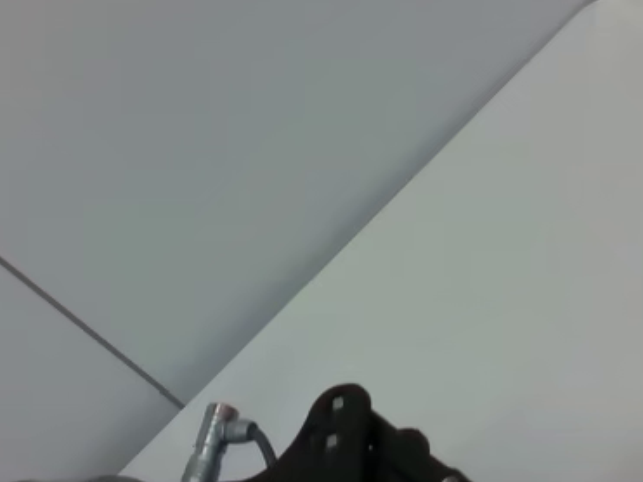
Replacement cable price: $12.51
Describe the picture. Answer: Two plain pale surfaces meet along a diagonal edge, with a dark gripper part and a metal connector with a cable at the bottom.
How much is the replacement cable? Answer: $12.51
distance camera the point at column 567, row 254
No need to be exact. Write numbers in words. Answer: Twenty-three inches
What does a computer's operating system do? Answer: It manages the computer's hardware and lets other programs run.
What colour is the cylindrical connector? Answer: Silver
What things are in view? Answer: Pale flat surfaces, a black gripper part, a metal connector, a cable
